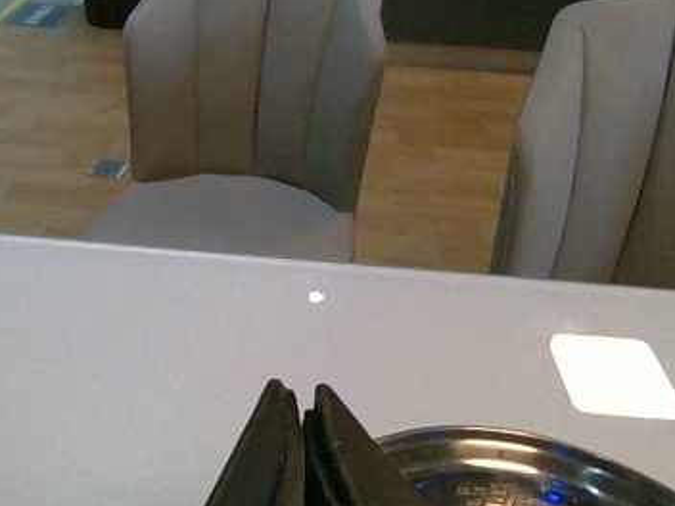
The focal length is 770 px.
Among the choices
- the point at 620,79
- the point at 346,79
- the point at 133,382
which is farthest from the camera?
the point at 346,79

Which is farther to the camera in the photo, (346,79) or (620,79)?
(346,79)

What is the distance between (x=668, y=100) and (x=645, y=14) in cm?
12.7

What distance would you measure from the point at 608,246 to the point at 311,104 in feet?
1.823

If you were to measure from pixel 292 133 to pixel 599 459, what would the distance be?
1145 millimetres

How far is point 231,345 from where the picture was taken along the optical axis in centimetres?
64.7

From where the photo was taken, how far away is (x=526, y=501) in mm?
372

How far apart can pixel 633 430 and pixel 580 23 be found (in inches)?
26.89

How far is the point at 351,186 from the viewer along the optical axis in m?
1.421

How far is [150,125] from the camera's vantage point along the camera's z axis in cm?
142.5

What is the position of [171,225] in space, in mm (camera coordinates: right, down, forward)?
(-300, -50, 1354)

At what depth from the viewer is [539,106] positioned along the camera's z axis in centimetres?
110.7

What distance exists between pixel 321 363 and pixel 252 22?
0.896 m

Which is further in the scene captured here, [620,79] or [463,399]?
[620,79]

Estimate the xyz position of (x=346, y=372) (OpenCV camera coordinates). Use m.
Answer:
(0.005, 0.098, 0.635)

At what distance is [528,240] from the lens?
3.804 feet

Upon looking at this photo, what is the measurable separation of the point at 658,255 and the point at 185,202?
804mm

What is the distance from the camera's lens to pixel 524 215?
3.749ft

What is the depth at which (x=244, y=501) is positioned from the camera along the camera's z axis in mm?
75

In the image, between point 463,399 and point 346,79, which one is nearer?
point 463,399

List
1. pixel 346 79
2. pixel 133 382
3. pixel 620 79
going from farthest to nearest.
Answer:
pixel 346 79
pixel 620 79
pixel 133 382

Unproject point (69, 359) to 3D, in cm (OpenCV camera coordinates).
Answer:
(-22.1, 8.8, 60.9)

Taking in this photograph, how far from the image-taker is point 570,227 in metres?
1.199
